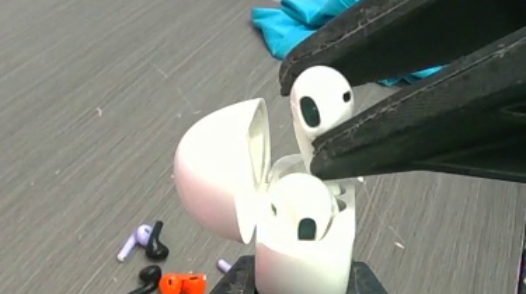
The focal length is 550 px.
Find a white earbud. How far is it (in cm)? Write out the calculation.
Position in the image: (321, 100)
Edges: (295, 131), (343, 75)
Size in pixels = sqrt((343 - 295)^2 + (131 - 75)^2) = 74 px
Physical size ≈ 1.5 cm
Depth = focal length * physical size / size in pixels = 550 * 1.5 / 74 = 11.1 cm
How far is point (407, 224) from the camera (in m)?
0.457
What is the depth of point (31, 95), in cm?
50.8
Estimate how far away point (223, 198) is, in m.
0.105
